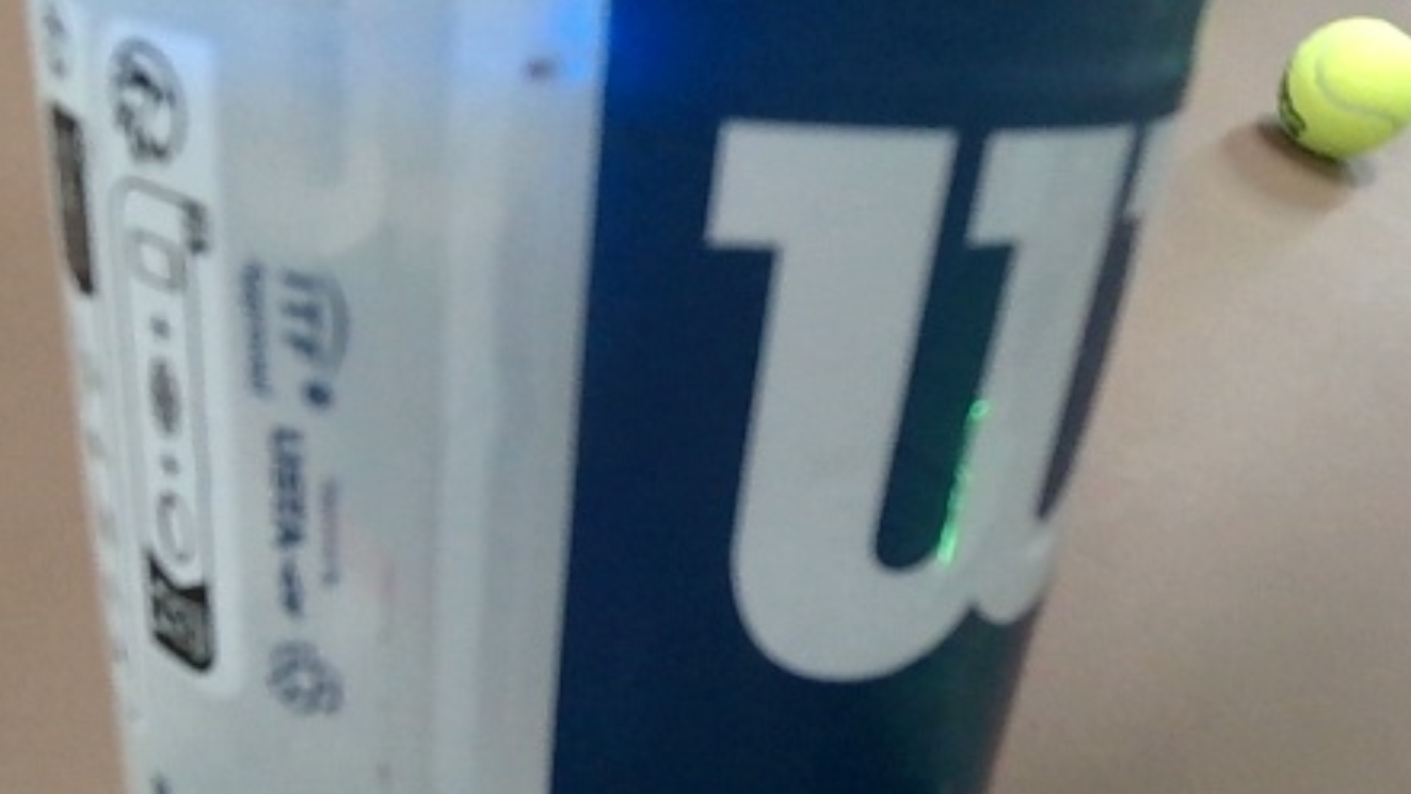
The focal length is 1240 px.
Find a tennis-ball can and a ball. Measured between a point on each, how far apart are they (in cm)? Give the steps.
Tennis-ball can: pixel (615, 81), depth: about 5.6 cm
Ball: pixel (1355, 84), depth: about 62.3 cm
Offset in the image plane: about 40.5 cm
Depth offset = 62.3 - 5.6 = 56.7 cm
Total distance = sqrt(offset in the image plane^2 + depth offset^2) = sqrt(40.5^2 + 56.7^2) = 69.7 cm
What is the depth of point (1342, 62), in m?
0.626
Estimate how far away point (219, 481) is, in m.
0.068
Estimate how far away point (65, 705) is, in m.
0.264
